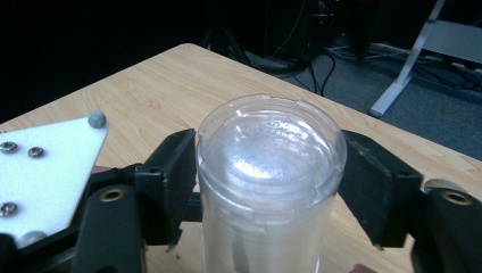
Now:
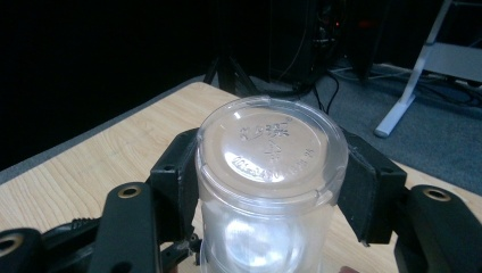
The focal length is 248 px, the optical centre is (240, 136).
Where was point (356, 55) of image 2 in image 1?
[354, 32]
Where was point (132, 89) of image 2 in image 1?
[118, 56]
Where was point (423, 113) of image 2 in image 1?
[418, 94]
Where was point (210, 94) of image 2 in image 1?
[201, 56]
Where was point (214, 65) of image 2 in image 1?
[206, 36]
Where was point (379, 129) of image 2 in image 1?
[373, 108]
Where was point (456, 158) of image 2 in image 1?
[448, 140]
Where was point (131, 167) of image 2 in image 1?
[109, 127]
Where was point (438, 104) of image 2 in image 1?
[433, 86]
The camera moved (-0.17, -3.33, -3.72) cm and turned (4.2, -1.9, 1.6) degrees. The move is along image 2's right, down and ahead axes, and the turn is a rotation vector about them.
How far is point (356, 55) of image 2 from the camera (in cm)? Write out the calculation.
In image 1: (354, 32)
Lens distortion: small
Without the rotation = (354, 32) rotated by (-4.2, 1.9, -1.6) degrees = (358, 48)
Shift in y = 48 - 55 = -7 px, too small to triangulate
Depth by eye ≈ 172.8 cm
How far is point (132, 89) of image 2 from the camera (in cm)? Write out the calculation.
In image 1: (118, 56)
Lens distortion: small
Without the rotation = (118, 56) rotated by (-4.2, 1.9, -1.6) degrees = (128, 80)
Shift in y = 80 - 89 = -9 px, too small to triangulate
Depth by eye ≈ 108.8 cm
